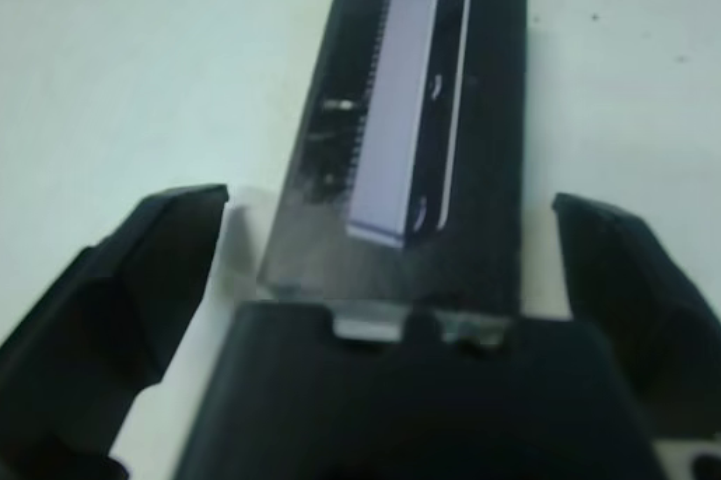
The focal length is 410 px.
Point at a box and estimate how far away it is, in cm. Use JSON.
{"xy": [399, 214], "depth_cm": 9.4}
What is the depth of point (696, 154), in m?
0.13
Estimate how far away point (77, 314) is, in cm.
6.5
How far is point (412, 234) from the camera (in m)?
0.09
